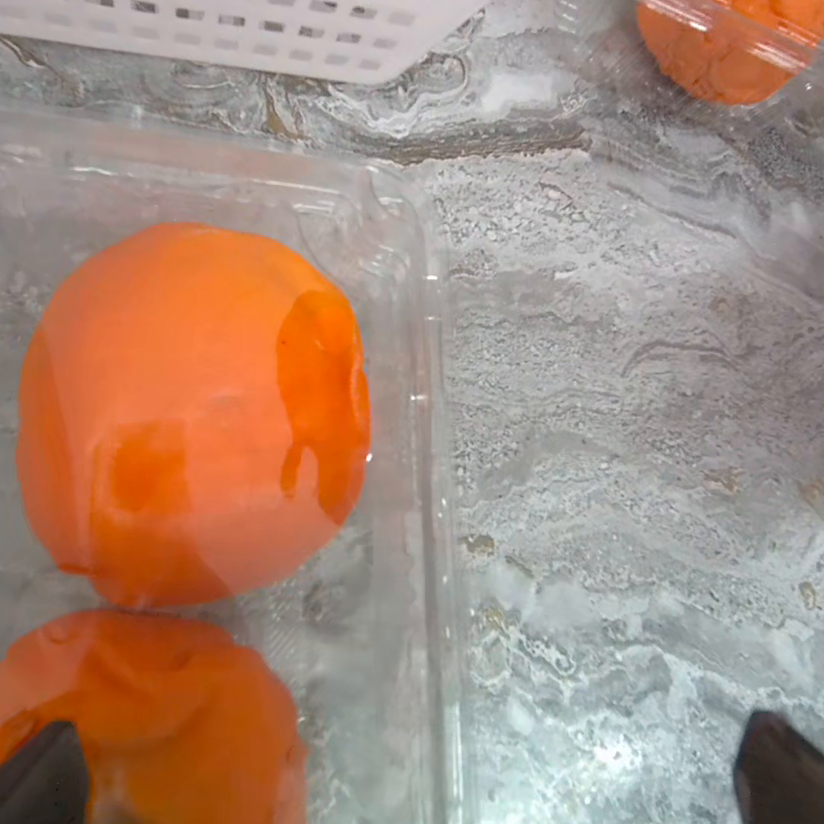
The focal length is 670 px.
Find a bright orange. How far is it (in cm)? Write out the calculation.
Position in the image: (191, 454)
Edges: (20, 428), (367, 396)
Span in pixels = sqrt((367 - 20)^2 + (428 - 396)^2) = 348 px
Actual span ≈ 6.3 cm
Depth = focal length * actual span / span in pixels = 670 * 6.3 / 348 = 12.1 cm
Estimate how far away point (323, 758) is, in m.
0.171
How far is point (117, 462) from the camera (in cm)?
11.1
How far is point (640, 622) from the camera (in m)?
0.212
